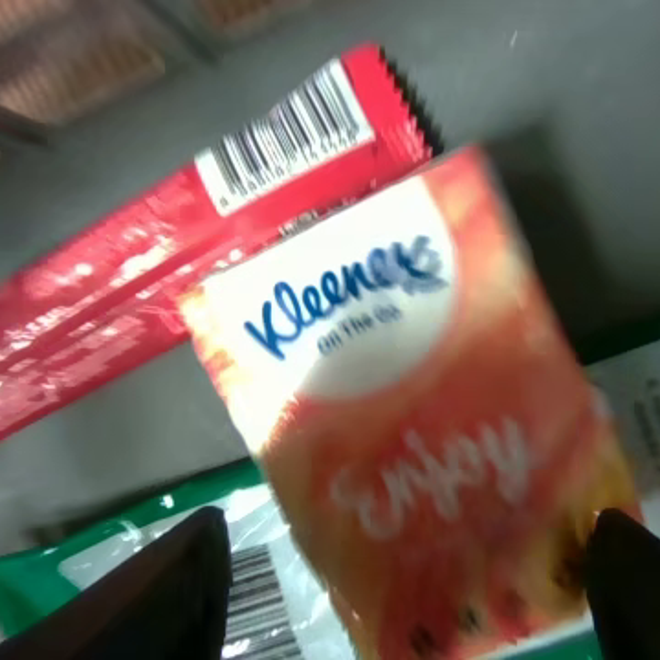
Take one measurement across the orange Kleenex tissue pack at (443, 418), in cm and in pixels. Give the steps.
Actual size ≈ 5.0 cm
Endpoints: (279, 499), (573, 356)
Apparent size = sqrt((573 - 279)^2 + (499 - 356)^2) = 327 px
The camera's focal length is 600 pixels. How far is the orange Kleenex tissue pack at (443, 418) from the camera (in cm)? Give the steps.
Depth = focal length * actual size / apparent size = 600 * 5.0 / 327 = 9.2 cm
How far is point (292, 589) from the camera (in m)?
0.121
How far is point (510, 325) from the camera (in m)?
0.086
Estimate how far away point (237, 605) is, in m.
0.123
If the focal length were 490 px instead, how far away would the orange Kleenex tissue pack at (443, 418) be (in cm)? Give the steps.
Depth = focal length * actual size / apparent size = 490 * 5.0 / 327 = 7.5 cm
